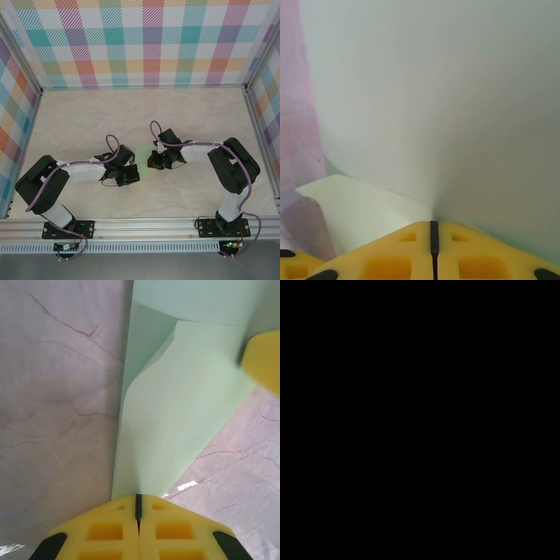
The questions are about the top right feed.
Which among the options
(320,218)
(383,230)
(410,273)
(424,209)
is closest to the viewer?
(410,273)

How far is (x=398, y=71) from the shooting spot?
3.32 inches

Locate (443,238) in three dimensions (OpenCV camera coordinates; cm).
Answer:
(0.6, 2.5, 7.8)

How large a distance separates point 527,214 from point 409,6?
0.195ft

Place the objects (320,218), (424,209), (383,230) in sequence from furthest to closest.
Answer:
(320,218) > (383,230) > (424,209)

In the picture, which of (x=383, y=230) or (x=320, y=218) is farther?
(x=320, y=218)

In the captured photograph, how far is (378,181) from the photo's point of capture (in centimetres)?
10.9

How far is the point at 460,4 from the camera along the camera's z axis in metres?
0.065

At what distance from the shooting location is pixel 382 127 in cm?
9.7

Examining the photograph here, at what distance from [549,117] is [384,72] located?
4.9cm

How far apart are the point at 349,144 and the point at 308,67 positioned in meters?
0.034

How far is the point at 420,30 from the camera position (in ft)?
0.245

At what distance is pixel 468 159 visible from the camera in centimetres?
7.9

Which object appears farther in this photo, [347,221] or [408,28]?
[347,221]

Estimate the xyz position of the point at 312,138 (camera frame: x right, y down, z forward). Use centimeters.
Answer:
(-4.6, -0.1, 13.1)

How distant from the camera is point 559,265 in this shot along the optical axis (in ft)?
0.235

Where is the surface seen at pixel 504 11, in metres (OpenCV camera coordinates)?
(0.017, -0.026, 0.059)

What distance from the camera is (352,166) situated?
0.117 meters

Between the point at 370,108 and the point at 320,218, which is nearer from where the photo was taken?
the point at 370,108

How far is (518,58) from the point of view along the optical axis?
2.39 inches

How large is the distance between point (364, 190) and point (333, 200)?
27mm

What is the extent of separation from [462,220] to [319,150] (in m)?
0.072

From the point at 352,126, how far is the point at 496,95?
0.059 metres
